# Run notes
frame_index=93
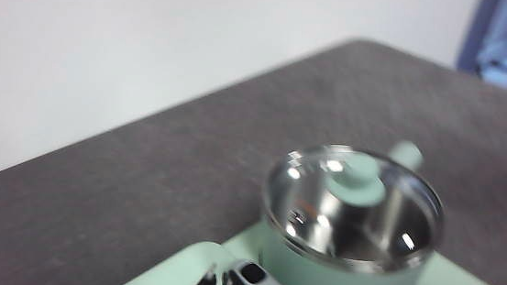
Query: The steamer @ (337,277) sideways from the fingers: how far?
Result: 95 millimeters right
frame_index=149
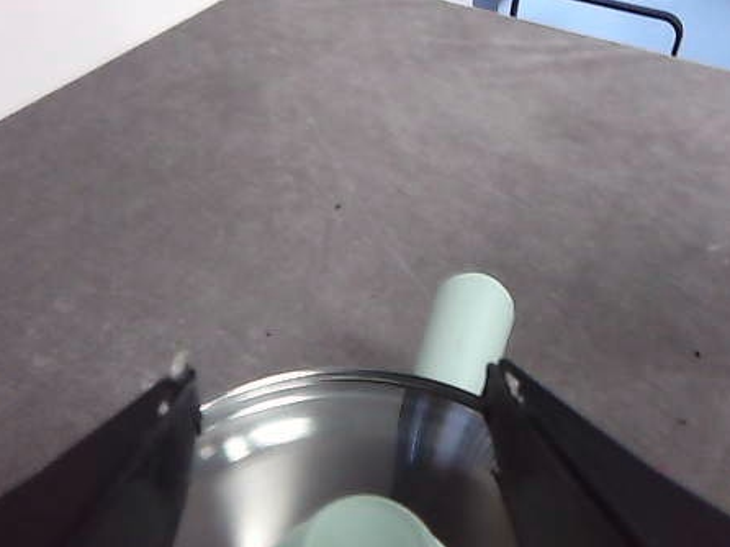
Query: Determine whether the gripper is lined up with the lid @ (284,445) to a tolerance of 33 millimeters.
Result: No
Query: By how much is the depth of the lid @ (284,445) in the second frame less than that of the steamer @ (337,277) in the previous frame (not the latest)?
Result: 102 millimeters
